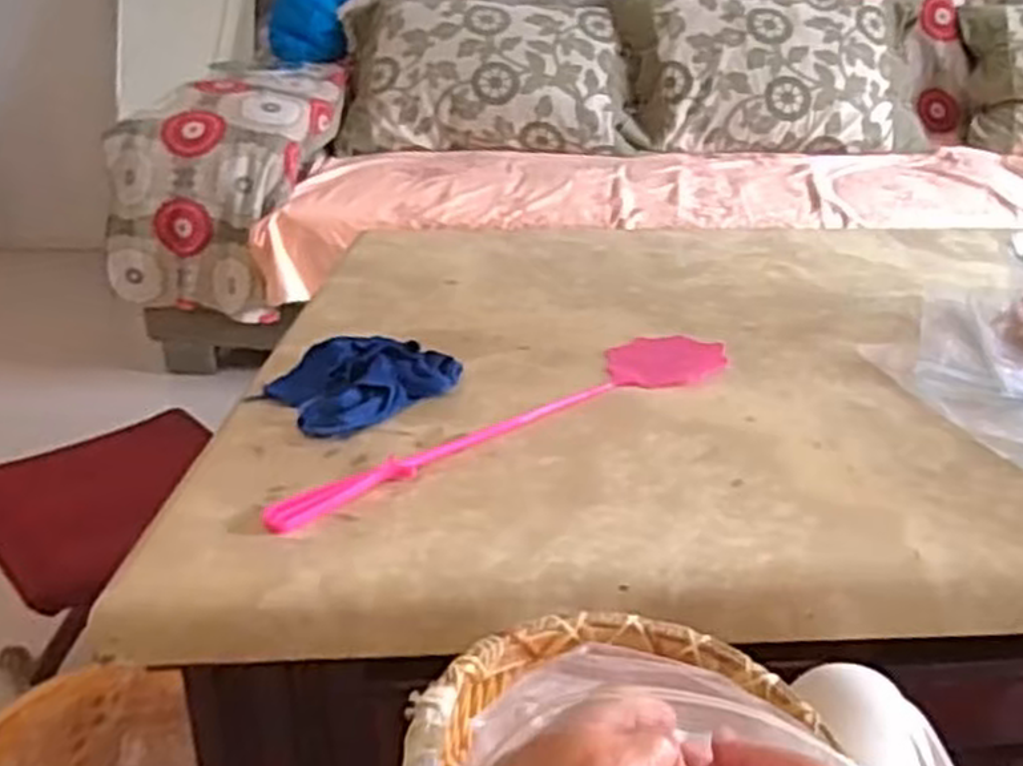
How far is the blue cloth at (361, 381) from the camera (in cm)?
93.2
